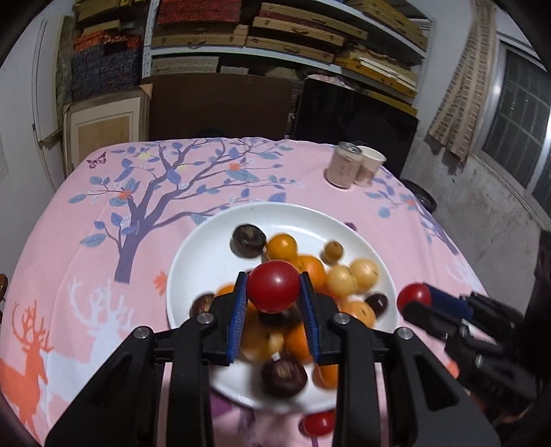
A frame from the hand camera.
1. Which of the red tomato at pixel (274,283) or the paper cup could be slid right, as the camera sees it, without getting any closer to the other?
The paper cup
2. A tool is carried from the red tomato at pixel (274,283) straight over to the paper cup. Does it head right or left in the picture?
Right
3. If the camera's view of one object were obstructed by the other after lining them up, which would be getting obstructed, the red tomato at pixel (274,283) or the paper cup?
The paper cup
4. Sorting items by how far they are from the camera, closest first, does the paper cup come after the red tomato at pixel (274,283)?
Yes
